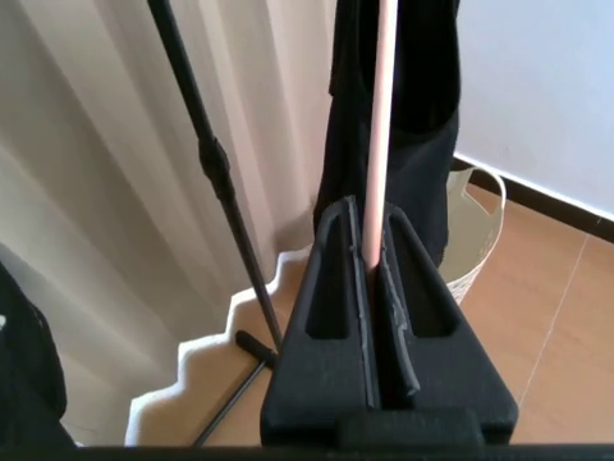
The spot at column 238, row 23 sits 74.1 cm from the camera.
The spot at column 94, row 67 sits 60.4 cm from the camera.
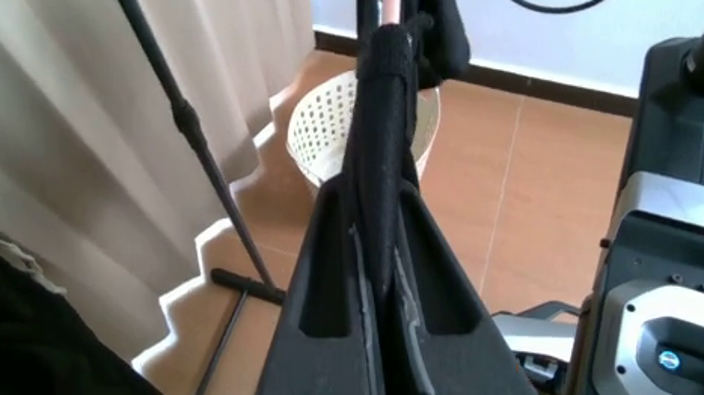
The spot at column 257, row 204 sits 155.3 cm from the camera.
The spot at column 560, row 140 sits 161.1 cm from the camera.
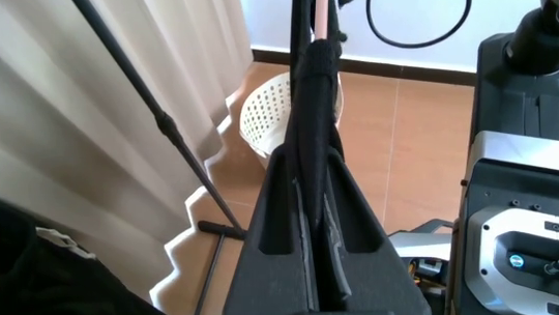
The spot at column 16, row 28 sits 59.1 cm from the camera.
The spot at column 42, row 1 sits 63.4 cm from the camera.
